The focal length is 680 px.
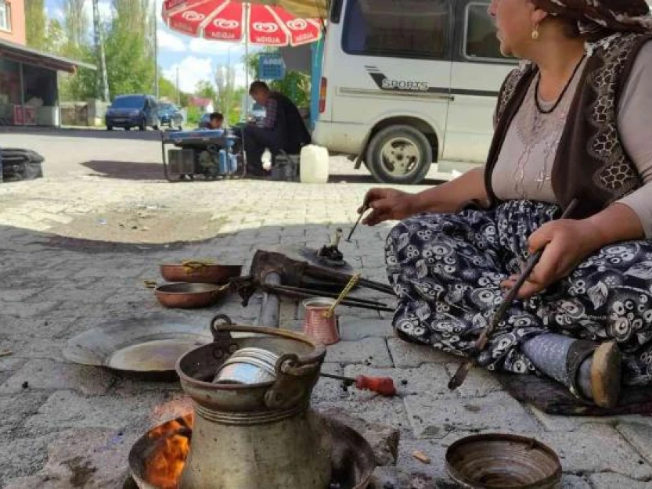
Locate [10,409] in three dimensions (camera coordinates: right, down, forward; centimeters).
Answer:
(-97, 51, 210)

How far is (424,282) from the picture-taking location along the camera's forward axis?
253 centimetres

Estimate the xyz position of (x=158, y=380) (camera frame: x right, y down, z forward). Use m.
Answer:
(-0.55, 0.45, 2.24)

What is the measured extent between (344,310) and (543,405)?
1432 millimetres

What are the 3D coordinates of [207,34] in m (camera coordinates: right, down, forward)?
(-2.52, -4.44, 14.46)

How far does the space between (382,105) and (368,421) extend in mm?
7544

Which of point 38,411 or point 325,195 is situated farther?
point 325,195

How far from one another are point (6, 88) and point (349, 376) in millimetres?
32859

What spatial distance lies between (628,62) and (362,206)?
1.17 meters

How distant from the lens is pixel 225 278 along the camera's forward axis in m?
3.58

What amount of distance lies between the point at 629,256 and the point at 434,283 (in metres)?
0.75

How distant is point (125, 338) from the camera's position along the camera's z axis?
2.64 m

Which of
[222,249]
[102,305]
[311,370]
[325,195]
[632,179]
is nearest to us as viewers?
[311,370]

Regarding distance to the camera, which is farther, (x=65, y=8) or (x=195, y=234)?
(x=65, y=8)

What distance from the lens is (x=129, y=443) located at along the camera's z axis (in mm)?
1725

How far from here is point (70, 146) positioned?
54.7 ft

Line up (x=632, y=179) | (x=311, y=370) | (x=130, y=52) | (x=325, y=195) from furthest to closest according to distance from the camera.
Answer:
(x=130, y=52), (x=325, y=195), (x=632, y=179), (x=311, y=370)

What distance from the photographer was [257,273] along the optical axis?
3.33 metres

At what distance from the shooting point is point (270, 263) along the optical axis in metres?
3.31

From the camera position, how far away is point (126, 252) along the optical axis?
495cm

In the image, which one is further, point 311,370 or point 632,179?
point 632,179

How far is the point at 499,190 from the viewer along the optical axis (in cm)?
251

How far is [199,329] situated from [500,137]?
1.41 m
